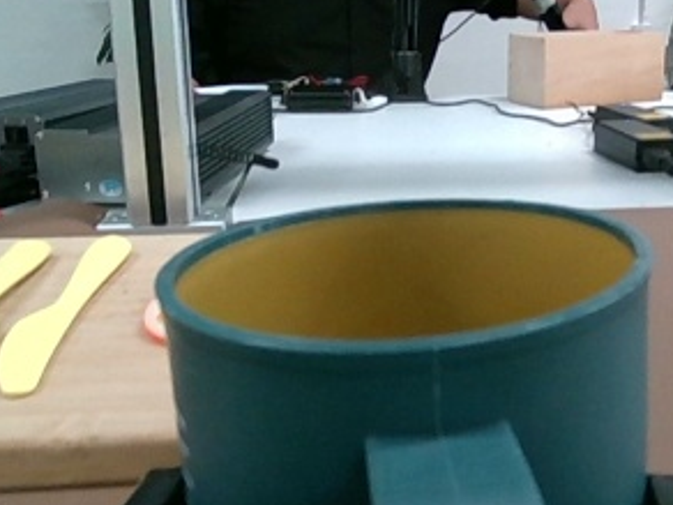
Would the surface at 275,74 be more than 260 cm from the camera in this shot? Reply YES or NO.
NO
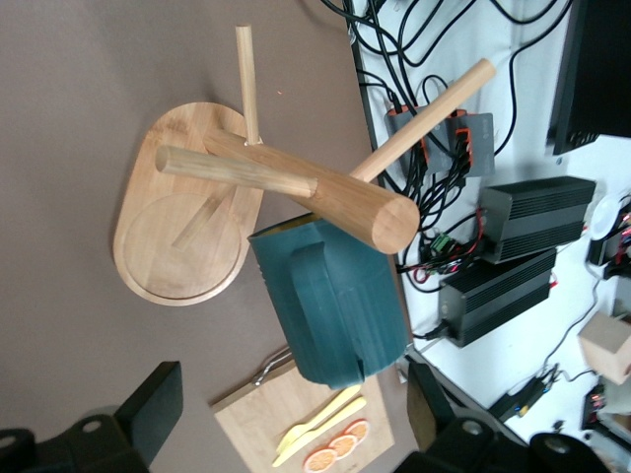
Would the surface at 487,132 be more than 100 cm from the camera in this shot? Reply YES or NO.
NO
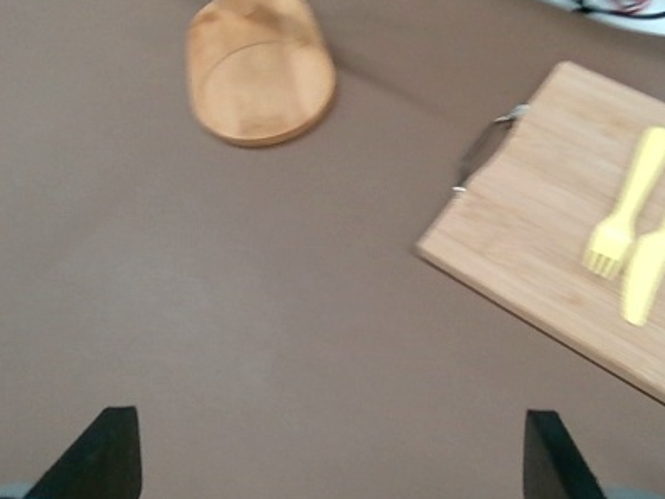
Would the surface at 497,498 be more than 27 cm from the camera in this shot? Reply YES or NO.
YES
